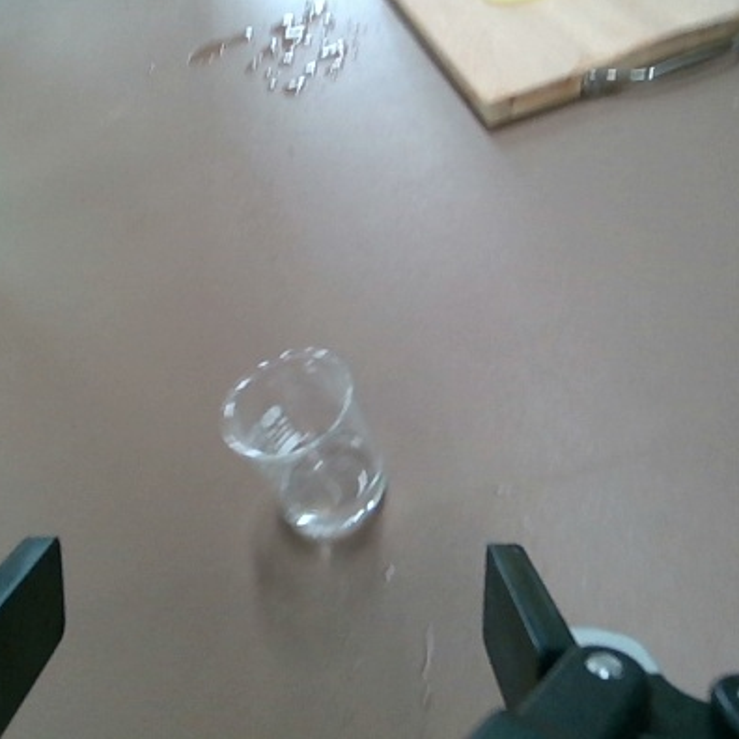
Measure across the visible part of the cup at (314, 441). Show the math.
Physical span ≈ 4.3 cm
Edges: (267, 477), (358, 409)
Span in the image = √((358 − 267)² + (477 − 409)²) = 114 px
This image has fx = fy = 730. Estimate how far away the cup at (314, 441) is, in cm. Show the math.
Distance from the camera = focal length × physical span / span in the image = 730 × 4.3 / 114 = 27.5 cm
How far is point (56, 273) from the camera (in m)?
0.472
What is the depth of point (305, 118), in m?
0.524
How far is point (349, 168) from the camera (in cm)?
45.8
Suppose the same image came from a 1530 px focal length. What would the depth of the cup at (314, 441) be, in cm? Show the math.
Distance from the camera = focal length × physical span / span in the image = 1530 × 4.3 / 114 = 57.7 cm
